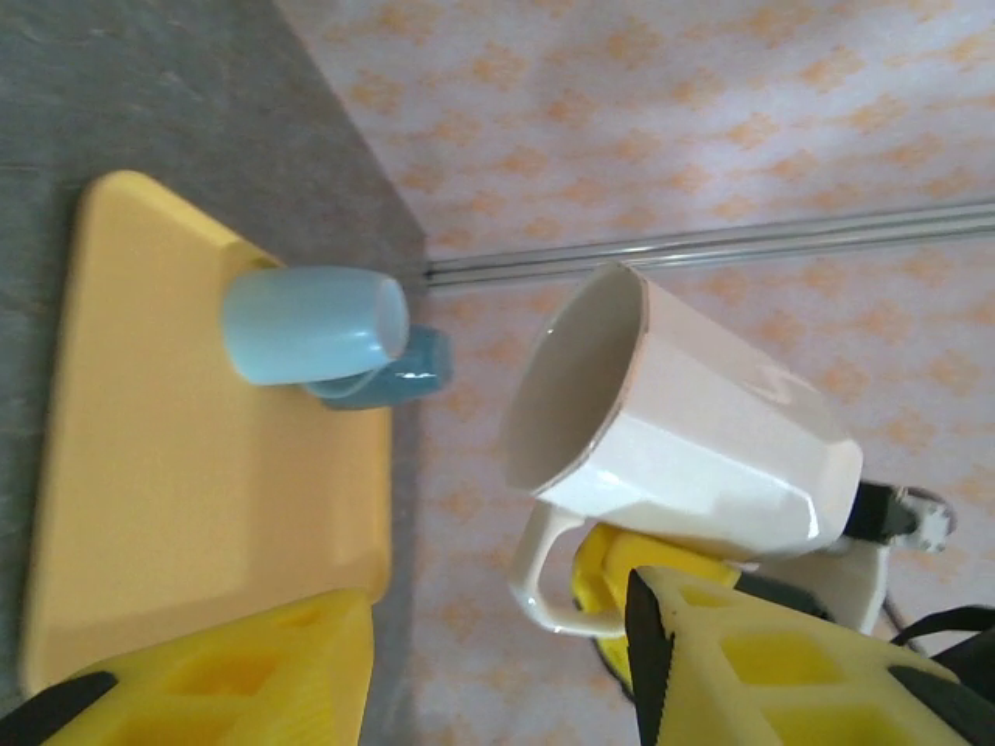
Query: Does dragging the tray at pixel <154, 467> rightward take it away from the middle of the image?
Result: no
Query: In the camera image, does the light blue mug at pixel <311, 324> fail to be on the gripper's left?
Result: no
